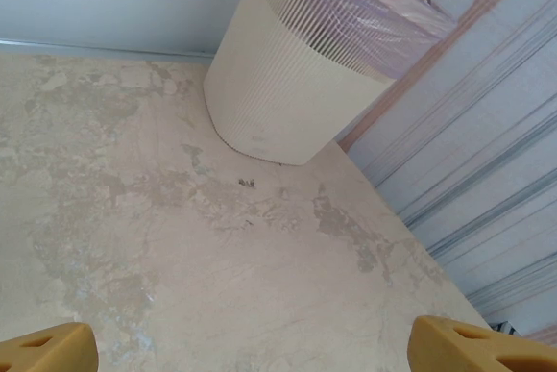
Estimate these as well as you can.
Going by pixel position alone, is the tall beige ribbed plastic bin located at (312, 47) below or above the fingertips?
The tall beige ribbed plastic bin located at (312, 47) appears above the fingertips in the picture.

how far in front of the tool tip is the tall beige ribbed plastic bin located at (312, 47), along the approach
The tall beige ribbed plastic bin located at (312, 47): 42.0 cm.

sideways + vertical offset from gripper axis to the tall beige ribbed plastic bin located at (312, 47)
To center the tall beige ribbed plastic bin located at (312, 47) on the tool axis, the gripper moves 7.7 cm right and 3.7 cm up.

